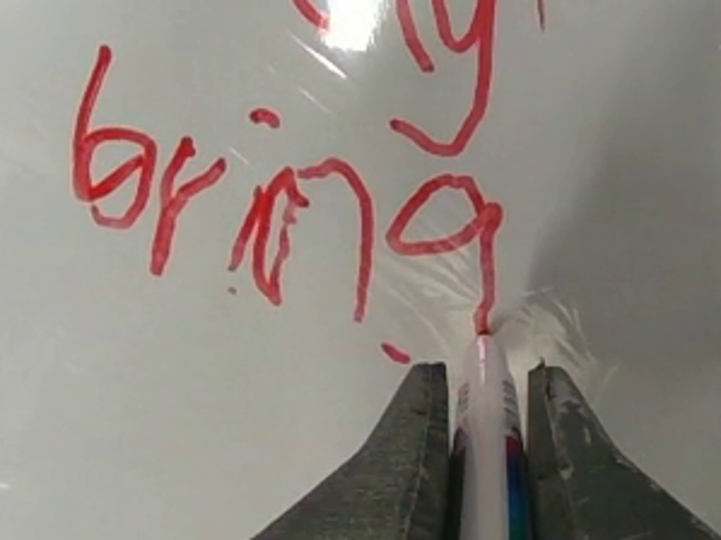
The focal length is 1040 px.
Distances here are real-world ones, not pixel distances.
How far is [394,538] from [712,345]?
0.425 ft

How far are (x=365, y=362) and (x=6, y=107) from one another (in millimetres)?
87

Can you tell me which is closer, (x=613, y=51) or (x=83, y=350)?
(x=613, y=51)

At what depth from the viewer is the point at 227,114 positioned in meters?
0.206

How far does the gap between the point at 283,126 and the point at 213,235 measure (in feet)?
0.088

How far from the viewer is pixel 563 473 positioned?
0.322 feet

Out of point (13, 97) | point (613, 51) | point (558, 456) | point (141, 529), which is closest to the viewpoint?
point (558, 456)

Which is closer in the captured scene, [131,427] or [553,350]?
[553,350]

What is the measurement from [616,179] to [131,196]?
96mm

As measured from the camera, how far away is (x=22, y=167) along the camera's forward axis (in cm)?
21.8

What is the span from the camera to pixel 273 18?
0.652 feet

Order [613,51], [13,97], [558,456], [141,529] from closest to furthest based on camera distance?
[558,456]
[613,51]
[13,97]
[141,529]

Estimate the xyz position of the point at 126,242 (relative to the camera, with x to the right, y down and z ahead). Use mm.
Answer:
(-46, -6, 217)

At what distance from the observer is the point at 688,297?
19.5 cm

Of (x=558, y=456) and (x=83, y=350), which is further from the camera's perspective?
(x=83, y=350)

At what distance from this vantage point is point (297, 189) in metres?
0.207

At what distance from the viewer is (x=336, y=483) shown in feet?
0.332

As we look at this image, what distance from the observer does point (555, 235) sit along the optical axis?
0.198 metres

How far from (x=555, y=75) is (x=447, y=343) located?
58mm

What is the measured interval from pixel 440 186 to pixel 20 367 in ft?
0.325

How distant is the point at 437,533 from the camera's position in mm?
89

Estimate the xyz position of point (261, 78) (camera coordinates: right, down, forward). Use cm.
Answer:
(-1.8, -3.7, 20.2)

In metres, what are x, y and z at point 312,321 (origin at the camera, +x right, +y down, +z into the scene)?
(-0.009, 0.010, 0.214)
